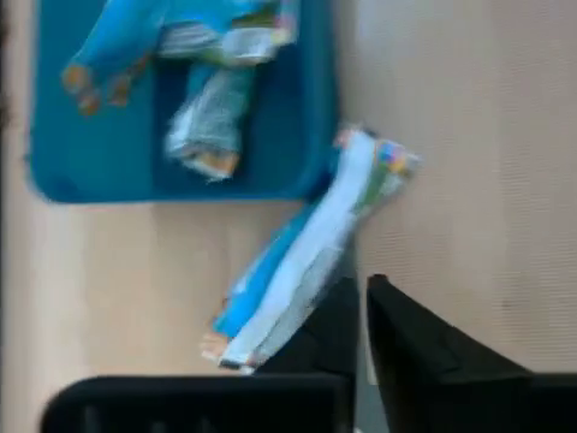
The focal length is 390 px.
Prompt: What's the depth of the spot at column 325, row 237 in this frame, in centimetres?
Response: About 18 centimetres.

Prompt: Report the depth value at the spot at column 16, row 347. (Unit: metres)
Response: About 0.25 metres.

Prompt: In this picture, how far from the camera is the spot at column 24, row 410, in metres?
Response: About 0.25 metres.

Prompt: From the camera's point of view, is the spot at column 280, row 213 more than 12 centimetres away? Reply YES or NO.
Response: YES.

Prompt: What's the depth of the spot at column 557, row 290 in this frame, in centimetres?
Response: About 16 centimetres.

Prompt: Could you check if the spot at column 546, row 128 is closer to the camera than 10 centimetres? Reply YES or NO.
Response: NO.

